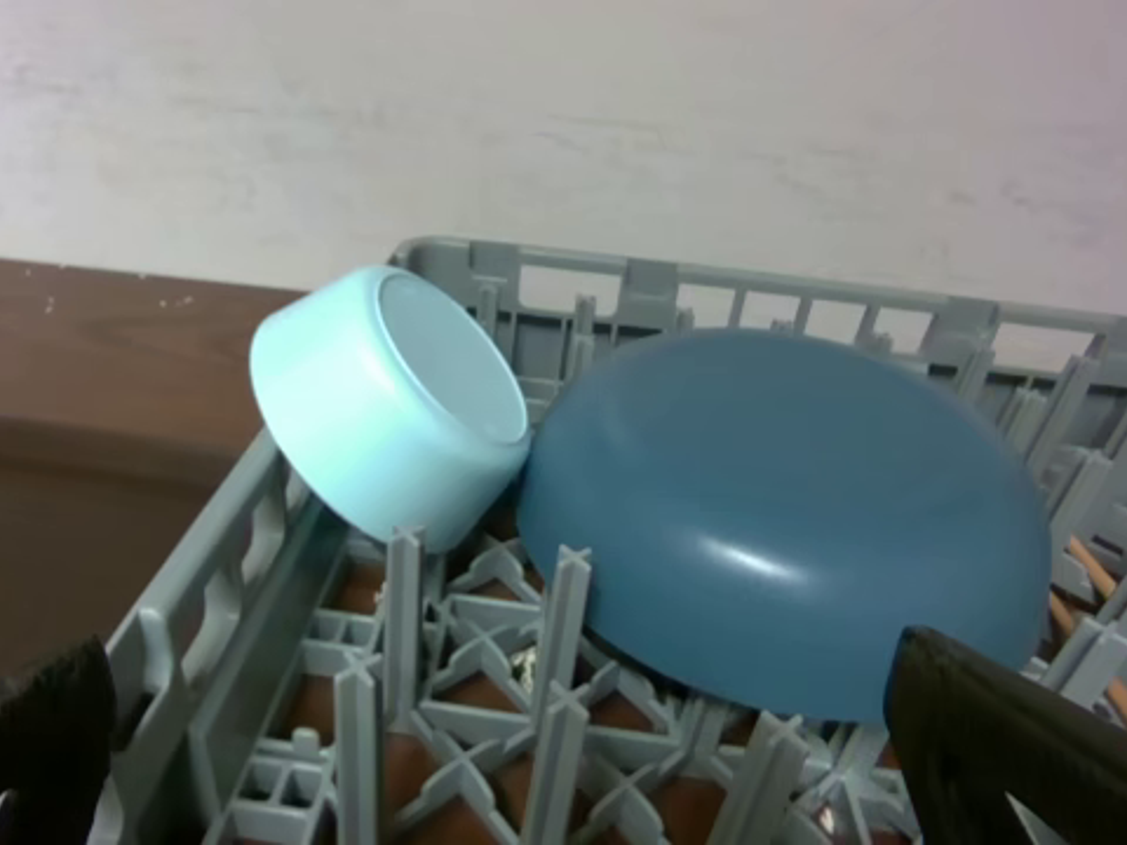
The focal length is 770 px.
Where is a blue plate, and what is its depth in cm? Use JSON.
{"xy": [801, 505], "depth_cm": 24.1}
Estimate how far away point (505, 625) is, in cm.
31.6
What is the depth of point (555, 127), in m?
0.551
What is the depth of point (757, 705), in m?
0.227
